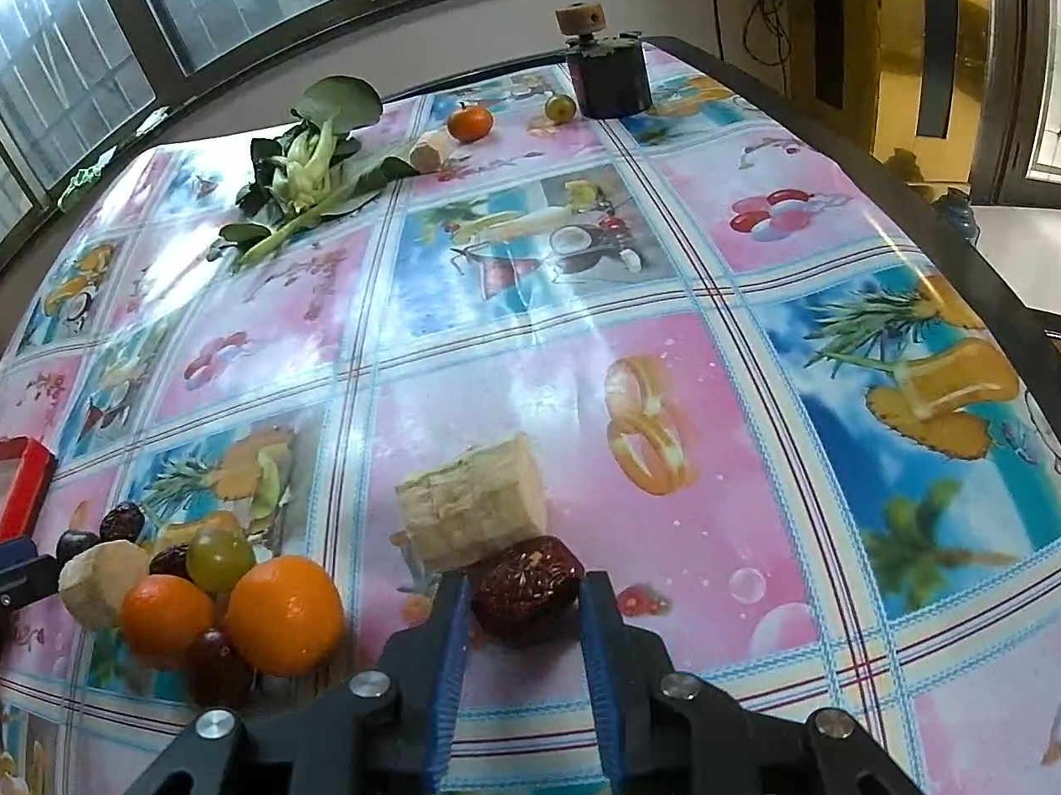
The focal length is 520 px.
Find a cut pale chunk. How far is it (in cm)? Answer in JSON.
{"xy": [471, 505], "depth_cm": 12.8}
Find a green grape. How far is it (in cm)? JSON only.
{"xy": [220, 560], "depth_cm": 14.6}
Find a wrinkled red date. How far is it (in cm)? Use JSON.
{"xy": [527, 589], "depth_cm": 12.2}
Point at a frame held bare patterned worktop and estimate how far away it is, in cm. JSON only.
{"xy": [904, 453], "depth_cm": 12.7}
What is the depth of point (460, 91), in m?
0.43
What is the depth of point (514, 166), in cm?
29.1
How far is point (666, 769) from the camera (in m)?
0.06
